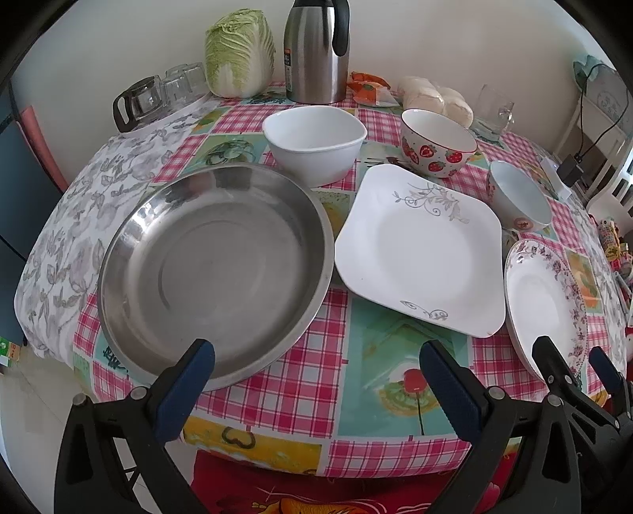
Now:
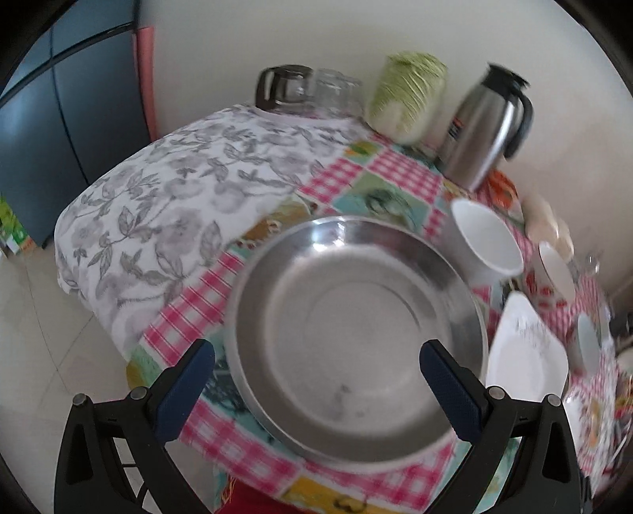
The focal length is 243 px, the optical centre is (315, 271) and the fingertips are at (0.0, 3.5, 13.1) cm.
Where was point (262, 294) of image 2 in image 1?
[122, 277]
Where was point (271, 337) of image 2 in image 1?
[136, 305]
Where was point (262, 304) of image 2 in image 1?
[124, 284]
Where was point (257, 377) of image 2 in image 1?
[128, 339]
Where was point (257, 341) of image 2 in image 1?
[127, 311]
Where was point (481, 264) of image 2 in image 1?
[300, 154]
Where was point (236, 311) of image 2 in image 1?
[102, 300]
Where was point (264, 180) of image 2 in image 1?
[128, 189]
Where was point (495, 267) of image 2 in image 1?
[317, 149]
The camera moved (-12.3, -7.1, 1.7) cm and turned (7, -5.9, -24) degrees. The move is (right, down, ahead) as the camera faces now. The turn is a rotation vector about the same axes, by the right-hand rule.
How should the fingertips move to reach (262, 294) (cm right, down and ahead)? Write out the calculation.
In image 1: (122, 277)
Lens distortion: too large to triangulate
Depth by eye ≈ 20.3 cm
Right of the camera = (x - centre x) · depth / focal length = (262 - 315) · 20.3 / 243 = -4.4 cm
Down from the camera = (y - centre y) · depth / focal length = (294 - 271) · 20.3 / 243 = 1.9 cm
Offset = (right, down, depth) - fingertips = (-4.4, 1.9, 20.3) - (0.0, 3.5, 13.1) = (-4.4, -1.6, 7.2) cm
Would the fingertips close on that exact spot? no
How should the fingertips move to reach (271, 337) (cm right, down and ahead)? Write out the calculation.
In image 1: (136, 305)
Lens distortion: too large to triangulate
Depth by eye ≈ 19.3 cm
Right of the camera ≈ -3.6 cm
Down from the camera ≈ 5.4 cm
Offset = (right, down, depth) - fingertips = (-3.6, 5.4, 19.3) - (0.0, 3.5, 13.1) = (-3.6, 1.9, 6.2) cm
Would the fingertips close on that exact spot? no
